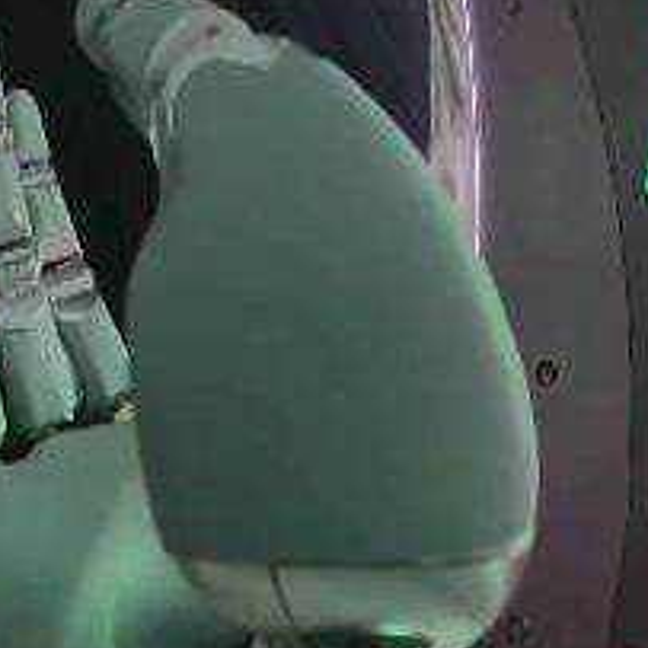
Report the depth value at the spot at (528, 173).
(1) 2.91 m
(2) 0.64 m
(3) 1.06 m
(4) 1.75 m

(4) 1.75 m

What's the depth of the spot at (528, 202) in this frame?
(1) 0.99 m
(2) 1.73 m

(2) 1.73 m

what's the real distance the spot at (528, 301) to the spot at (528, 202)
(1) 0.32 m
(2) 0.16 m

(1) 0.32 m

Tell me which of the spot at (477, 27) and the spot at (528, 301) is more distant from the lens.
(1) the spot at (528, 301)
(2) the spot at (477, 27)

(2) the spot at (477, 27)

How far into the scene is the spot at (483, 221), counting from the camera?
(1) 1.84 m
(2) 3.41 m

(1) 1.84 m

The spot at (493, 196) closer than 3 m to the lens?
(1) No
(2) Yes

(2) Yes

